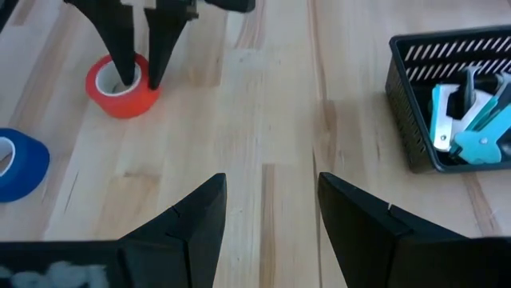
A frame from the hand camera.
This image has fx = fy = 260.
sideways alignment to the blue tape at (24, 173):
left by 20.2 centimetres
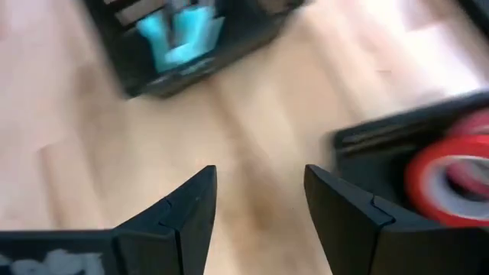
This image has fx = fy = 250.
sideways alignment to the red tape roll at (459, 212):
right by 13.4 centimetres
